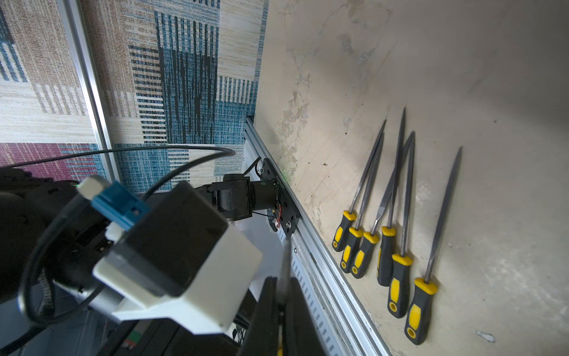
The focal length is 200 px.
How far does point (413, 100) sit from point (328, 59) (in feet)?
0.503

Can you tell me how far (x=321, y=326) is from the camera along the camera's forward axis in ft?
1.118

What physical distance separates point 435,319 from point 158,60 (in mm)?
687

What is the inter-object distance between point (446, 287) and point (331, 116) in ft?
0.742

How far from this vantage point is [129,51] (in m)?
0.478

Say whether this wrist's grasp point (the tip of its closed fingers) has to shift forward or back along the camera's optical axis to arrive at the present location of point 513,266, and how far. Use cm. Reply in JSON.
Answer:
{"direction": "forward", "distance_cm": 4.3}

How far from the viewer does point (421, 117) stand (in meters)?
0.186

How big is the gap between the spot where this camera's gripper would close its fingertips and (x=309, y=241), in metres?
0.288

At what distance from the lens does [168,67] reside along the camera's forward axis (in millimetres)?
524

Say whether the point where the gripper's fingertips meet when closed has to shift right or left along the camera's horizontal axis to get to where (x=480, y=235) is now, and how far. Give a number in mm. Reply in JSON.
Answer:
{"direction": "right", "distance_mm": 153}

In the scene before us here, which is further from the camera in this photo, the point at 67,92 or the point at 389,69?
the point at 67,92

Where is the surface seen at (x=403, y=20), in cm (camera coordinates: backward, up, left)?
(-19.6, 14.3, -12.1)

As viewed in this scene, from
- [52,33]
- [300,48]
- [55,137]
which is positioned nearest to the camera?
[300,48]

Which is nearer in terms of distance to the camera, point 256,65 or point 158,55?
point 158,55

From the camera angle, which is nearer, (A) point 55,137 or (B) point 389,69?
(B) point 389,69

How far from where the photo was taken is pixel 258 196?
1.446ft

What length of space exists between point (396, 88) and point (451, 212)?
0.401 feet

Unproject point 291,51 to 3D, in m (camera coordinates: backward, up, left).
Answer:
(-0.392, 0.229, -0.021)

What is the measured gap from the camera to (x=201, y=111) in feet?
2.023

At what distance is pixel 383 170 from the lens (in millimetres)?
226

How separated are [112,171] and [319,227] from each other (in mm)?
626

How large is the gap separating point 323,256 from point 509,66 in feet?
0.953

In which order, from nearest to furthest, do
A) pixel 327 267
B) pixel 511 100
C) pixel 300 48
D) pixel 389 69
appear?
pixel 511 100
pixel 389 69
pixel 327 267
pixel 300 48

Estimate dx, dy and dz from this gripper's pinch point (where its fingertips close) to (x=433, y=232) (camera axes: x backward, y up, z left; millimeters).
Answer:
(-88, 3, -139)

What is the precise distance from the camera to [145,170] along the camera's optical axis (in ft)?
2.150

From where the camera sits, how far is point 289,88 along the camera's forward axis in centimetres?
41.0

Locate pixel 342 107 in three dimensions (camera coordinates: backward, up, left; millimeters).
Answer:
(-277, 90, -85)
